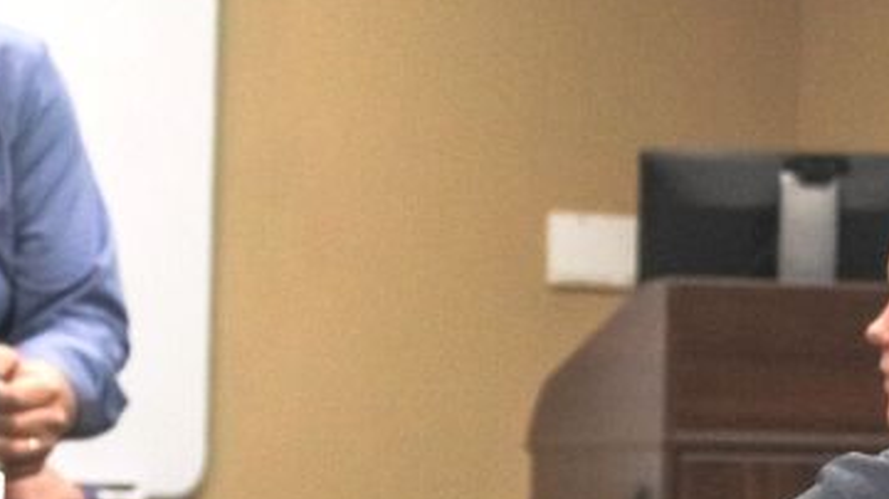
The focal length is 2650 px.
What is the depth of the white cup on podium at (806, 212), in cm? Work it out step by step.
Endpoints: (812, 154), (805, 284)
True size: about 23.4 cm
Size in the image = sqrt((812 - 805)^2 + (284 - 154)^2) = 130 px
Depth = focal length * true size / size in the image = 2650 * 23.4 / 130 = 477.0 cm
